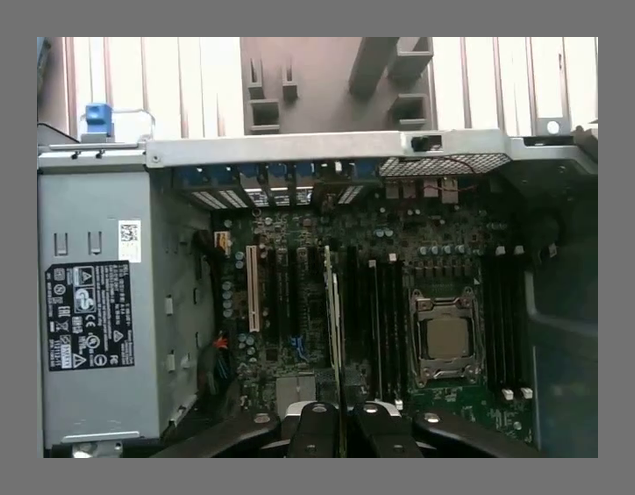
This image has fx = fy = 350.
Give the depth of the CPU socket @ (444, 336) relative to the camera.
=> 36.0 cm
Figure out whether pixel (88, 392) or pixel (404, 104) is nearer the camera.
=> Pixel (88, 392)
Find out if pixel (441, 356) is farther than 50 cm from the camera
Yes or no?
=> No
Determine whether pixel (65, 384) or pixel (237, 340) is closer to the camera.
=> Pixel (65, 384)
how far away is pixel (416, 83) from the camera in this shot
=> 38.6 cm
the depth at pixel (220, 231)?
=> 33.5 cm
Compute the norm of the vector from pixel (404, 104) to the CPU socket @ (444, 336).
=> 24.2 cm
